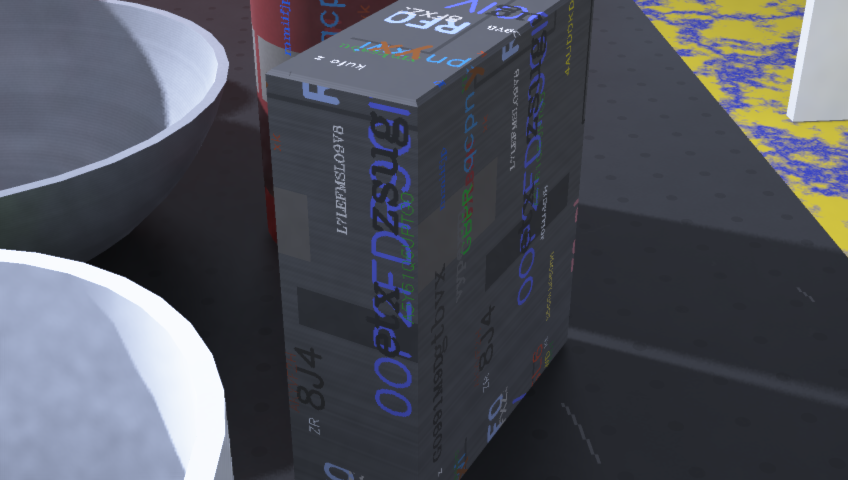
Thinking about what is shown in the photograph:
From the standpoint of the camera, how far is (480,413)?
0.758 ft

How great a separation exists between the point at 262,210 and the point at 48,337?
180 mm

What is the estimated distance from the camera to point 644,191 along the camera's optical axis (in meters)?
0.34

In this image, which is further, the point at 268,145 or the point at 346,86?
the point at 268,145

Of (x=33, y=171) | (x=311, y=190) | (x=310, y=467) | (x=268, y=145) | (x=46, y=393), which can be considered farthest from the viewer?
(x=33, y=171)

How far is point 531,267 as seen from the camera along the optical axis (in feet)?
0.78

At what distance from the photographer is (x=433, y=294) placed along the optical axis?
19.5 cm

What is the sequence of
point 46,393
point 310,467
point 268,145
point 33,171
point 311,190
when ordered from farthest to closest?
point 33,171
point 268,145
point 310,467
point 311,190
point 46,393

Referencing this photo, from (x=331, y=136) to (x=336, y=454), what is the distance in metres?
0.07

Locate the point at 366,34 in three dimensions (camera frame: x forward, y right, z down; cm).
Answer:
(19.9, -1.0, -3.7)

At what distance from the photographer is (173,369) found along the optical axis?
13.8 cm

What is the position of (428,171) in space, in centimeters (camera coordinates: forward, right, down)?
(18.1, 0.1, -1.1)

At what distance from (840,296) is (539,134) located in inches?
4.60

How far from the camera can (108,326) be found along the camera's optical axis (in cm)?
14.8

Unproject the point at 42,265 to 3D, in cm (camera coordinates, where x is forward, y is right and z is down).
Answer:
(14.9, -5.1, 0.3)

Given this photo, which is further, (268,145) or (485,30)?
(268,145)

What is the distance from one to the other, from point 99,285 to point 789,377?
0.17 m

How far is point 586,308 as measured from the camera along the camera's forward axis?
28.7 cm

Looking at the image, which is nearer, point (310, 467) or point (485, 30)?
point (485, 30)

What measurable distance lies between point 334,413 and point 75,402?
64 mm

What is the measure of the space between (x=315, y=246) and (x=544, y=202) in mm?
59

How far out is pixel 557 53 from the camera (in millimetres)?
220

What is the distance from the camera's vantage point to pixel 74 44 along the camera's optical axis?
1.171ft
